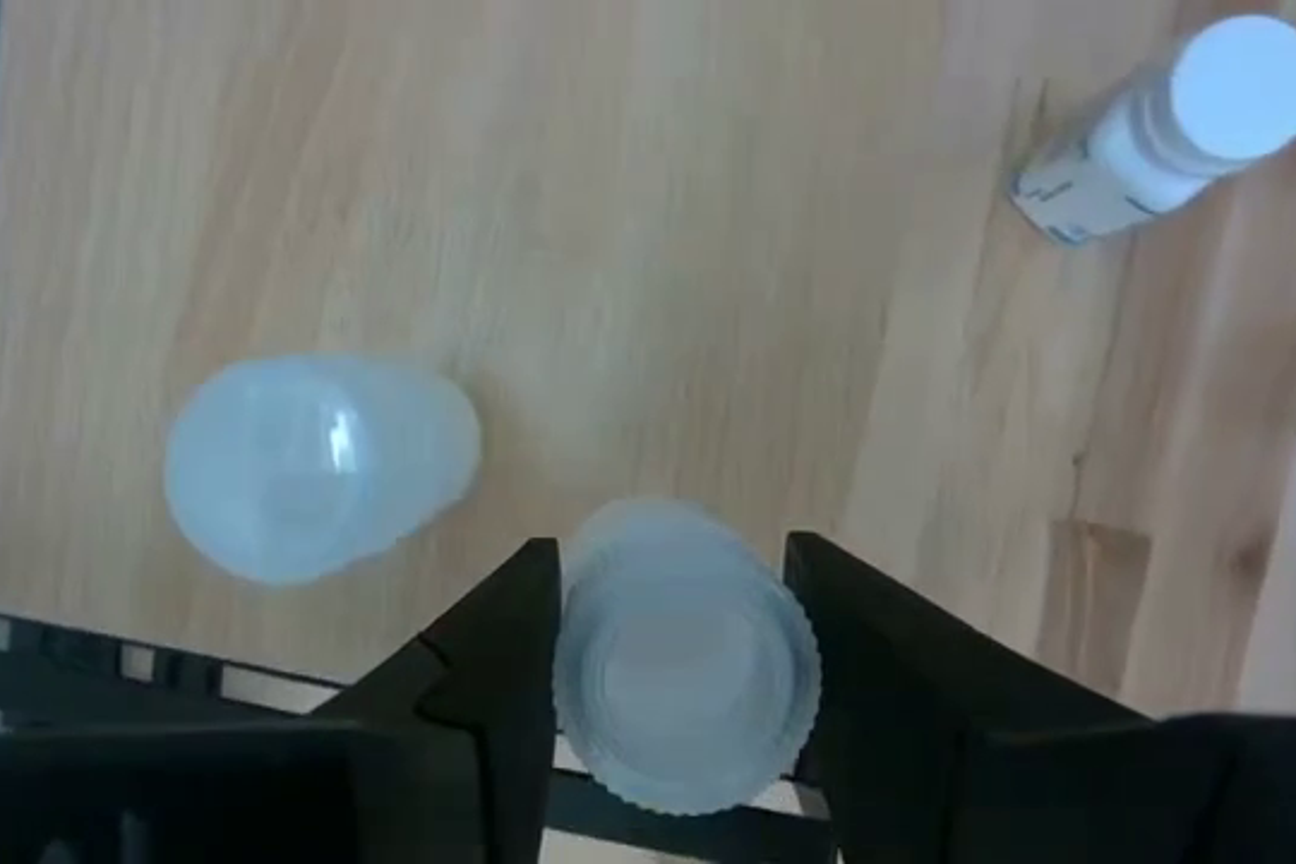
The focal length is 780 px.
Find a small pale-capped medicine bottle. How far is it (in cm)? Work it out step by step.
Position in the image: (1215, 106)
Edges: (1133, 74), (1200, 191)
Size in pixels = √((1200 − 1133)² + (191 − 74)²) = 135 px
Actual size ≈ 4.0 cm
Depth = focal length × actual size ÷ size in pixels = 780 × 4.0 ÷ 135 = 23.1 cm
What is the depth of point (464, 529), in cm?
16.3
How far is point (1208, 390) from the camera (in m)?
0.295
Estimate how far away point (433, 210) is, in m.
0.160
